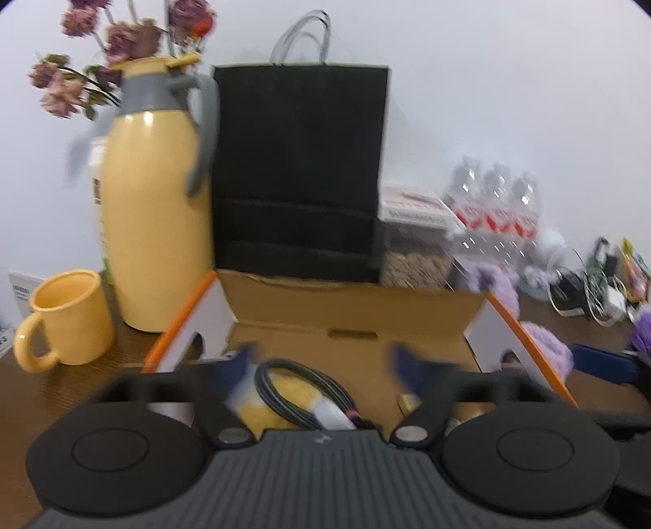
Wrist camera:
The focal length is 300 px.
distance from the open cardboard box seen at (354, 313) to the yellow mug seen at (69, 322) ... 32 centimeters.
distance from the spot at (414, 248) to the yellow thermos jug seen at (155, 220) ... 33 centimeters.
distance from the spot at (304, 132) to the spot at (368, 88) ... 10 centimeters.
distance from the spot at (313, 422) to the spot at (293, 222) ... 30 centimeters.
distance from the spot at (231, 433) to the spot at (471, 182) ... 52 centimeters.
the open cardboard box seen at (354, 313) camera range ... 34 centimeters.
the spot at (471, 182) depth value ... 46 centimeters.
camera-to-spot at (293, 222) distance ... 42 centimeters.
